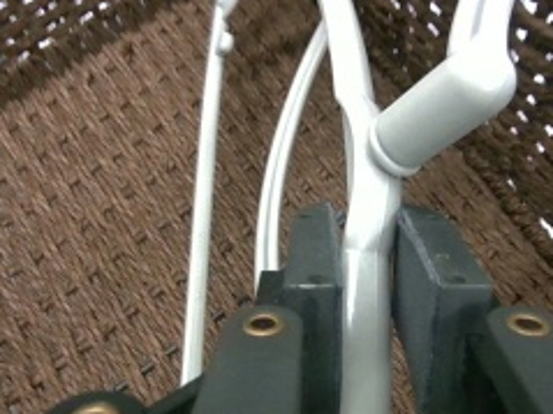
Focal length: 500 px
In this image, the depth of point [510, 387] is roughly 5.8 centimetres.
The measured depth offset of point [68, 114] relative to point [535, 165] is 8.7 centimetres.
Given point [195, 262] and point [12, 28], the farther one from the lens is point [12, 28].
